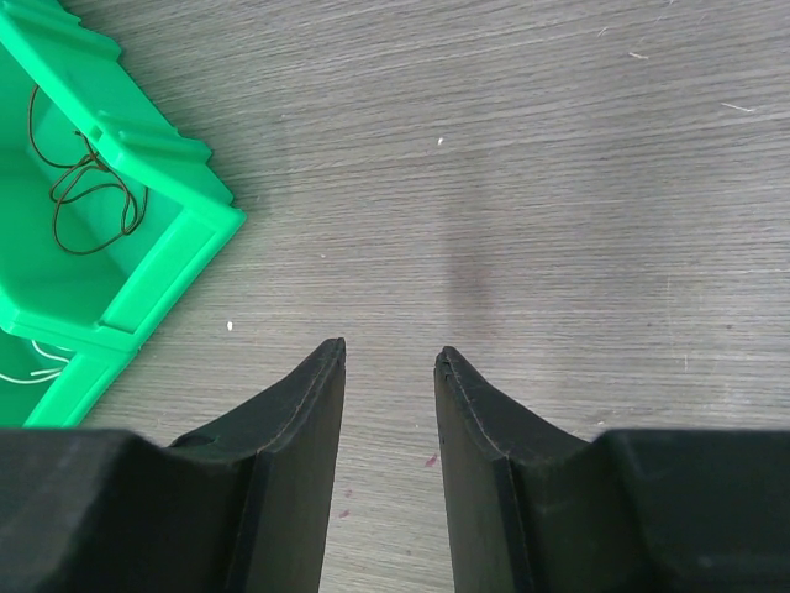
**Question:** From the tips of the fingers, how far is it to the green divided tray at pixel x=96, y=305?
**Answer:** That's about 22.5 cm.

